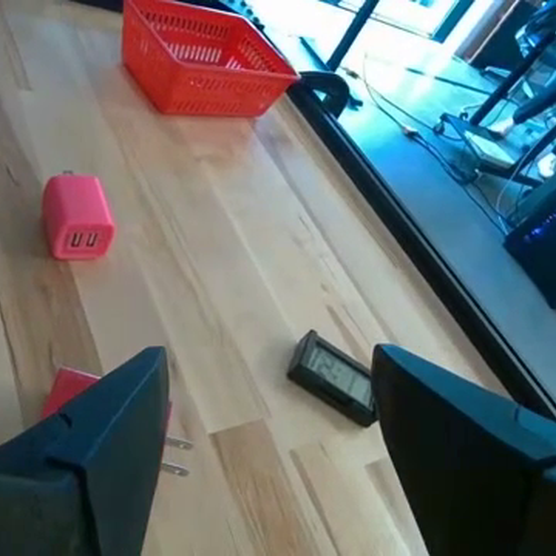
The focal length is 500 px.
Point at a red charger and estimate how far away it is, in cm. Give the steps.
Pixel: (79, 218)
Edges: (78, 175), (78, 260)
Size in pixels = 260 − 175 = 85 px
Real size ≈ 5.1 cm
Depth = focal length × real size ÷ size in pixels = 500 × 5.1 ÷ 85 = 30.0 cm
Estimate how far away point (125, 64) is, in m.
0.474
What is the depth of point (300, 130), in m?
0.556
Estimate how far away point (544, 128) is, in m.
3.194
